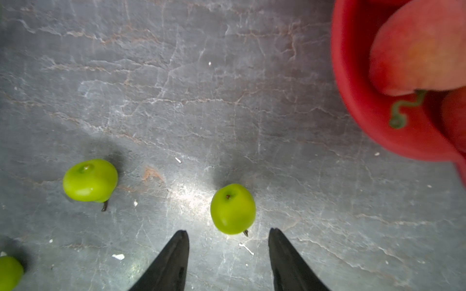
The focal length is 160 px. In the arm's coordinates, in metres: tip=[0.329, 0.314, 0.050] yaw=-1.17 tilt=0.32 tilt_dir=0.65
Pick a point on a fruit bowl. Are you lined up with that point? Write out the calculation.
Fruit bowl: at (420, 141)
Spot straight below the gripper: (227, 223)
Gap right in the picture: about 0.090 m
Gap up in the picture: about 0.053 m
Picture right, in the arm's axes = (cos(yaw), sin(yaw)) = (cos(-1.17), sin(-1.17)) = (0.390, -0.921)
Picture up, in the arm's axes = (-sin(yaw), cos(yaw)) = (0.921, 0.390)
Move = gap right * picture right + gap up * picture up = 0.090 * (0.390, -0.921) + 0.053 * (0.921, 0.390) = (0.084, -0.062) m
New position = tip + move = (0.329, 0.314) + (0.084, -0.062) = (0.413, 0.252) m
Distance to move = sqrt(0.084^2 + (-0.062)^2) = 0.104 m
Lined up (within 0.02 m)? 0.104 >= 0.02, so no
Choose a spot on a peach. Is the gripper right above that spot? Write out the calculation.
Peach: at (418, 50)
Spot straight below the gripper: (227, 223)
Gap right in the picture: about 0.084 m
Gap up in the picture: about 0.091 m
Picture right, in the arm's axes = (cos(yaw), sin(yaw)) = (cos(-1.17), sin(-1.17)) = (0.390, -0.921)
Picture up, in the arm's axes = (-sin(yaw), cos(yaw)) = (0.921, 0.390)
Move = gap right * picture right + gap up * picture up = 0.084 * (0.390, -0.921) + 0.091 * (0.921, 0.390) = (0.117, -0.042) m
New position = tip + move = (0.329, 0.314) + (0.117, -0.042) = (0.446, 0.272) m
Distance to move = sqrt(0.117^2 + (-0.042)^2) = 0.124 m
Lined up (within 0.02 m)? 0.124 >= 0.02, so no
